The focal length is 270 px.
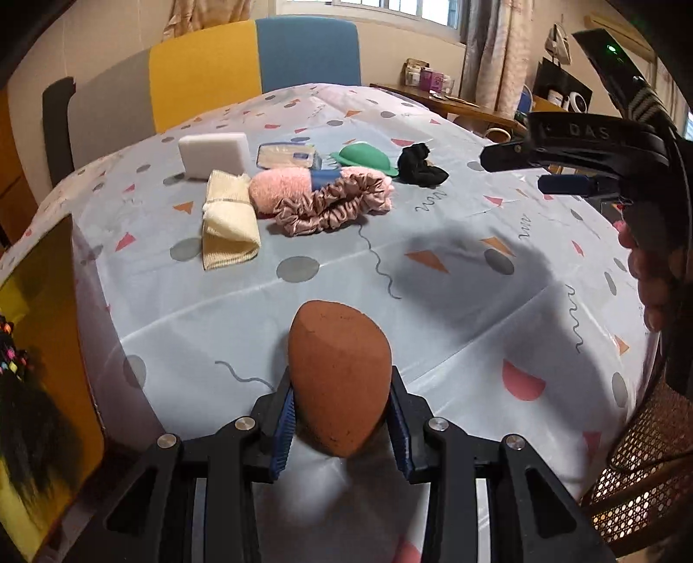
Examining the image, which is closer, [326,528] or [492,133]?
[326,528]

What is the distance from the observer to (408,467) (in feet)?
0.21

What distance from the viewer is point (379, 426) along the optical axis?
3.79 inches

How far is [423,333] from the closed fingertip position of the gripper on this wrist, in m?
0.06

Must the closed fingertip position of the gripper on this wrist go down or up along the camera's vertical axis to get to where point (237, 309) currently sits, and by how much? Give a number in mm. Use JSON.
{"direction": "up", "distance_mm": 30}

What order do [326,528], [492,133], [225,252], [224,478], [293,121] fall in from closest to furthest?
[224,478], [326,528], [225,252], [293,121], [492,133]

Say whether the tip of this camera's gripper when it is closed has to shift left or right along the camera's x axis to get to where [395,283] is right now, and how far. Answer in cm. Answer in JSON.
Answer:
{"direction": "right", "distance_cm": 3.8}

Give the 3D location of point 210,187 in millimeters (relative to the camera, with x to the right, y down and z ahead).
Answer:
(-117, -104, 203)

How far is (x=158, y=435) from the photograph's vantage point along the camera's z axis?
3.96 inches

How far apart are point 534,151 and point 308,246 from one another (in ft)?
0.56

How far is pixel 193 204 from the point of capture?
0.24 metres

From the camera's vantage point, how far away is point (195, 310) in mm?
153

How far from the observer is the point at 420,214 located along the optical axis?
0.24 metres

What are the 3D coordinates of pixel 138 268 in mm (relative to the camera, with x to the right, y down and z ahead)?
(-169, -29, 175)

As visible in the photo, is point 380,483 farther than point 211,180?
No

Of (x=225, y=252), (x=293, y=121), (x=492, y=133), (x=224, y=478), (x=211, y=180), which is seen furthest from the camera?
(x=492, y=133)

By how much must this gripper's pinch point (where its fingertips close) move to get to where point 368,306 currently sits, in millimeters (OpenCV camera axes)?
(18, -32, 34)

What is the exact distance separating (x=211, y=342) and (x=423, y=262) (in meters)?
0.16

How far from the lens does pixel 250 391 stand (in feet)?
0.41

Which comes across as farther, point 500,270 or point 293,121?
point 293,121

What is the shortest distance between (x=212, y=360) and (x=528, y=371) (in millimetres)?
191

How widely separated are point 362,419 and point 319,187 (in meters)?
0.18

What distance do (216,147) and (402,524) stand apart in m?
0.34

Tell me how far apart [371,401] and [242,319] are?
0.10m

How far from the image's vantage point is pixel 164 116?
576 millimetres

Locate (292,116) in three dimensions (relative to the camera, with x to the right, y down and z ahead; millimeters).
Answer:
(-99, -385, 446)

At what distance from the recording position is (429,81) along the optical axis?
910mm
